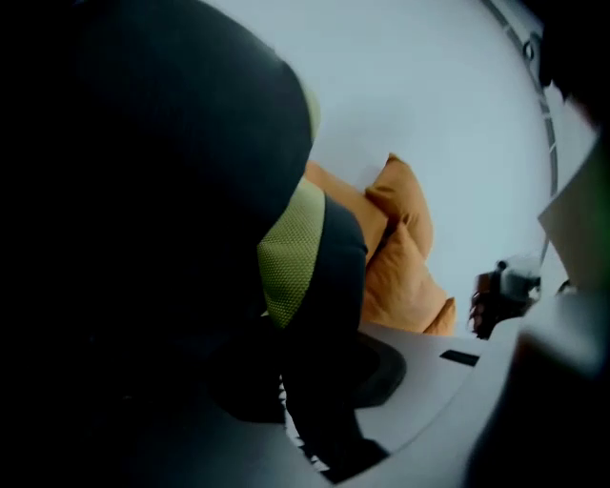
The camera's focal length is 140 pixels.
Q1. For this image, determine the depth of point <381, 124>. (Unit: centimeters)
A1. 31.1

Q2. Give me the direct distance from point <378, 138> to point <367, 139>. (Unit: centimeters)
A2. 3.6

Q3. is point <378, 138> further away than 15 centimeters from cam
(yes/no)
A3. yes

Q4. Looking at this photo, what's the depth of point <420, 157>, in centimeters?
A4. 33.3

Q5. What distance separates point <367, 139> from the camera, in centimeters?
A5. 33.1

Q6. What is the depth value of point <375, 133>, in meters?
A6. 0.323

